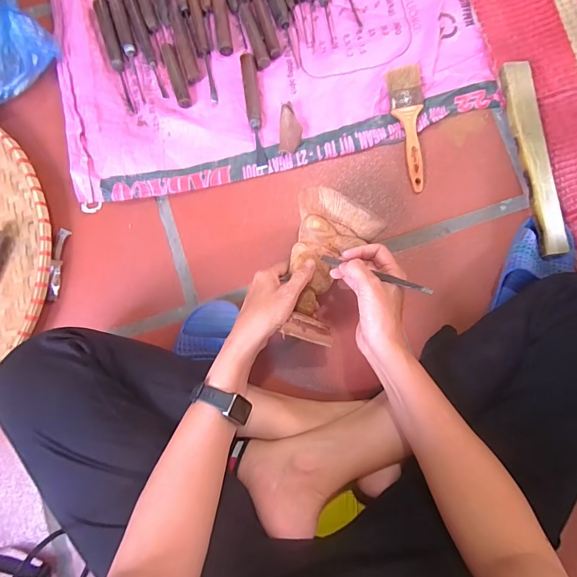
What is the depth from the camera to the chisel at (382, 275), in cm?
42.6
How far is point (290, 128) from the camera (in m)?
0.539
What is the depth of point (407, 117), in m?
0.531
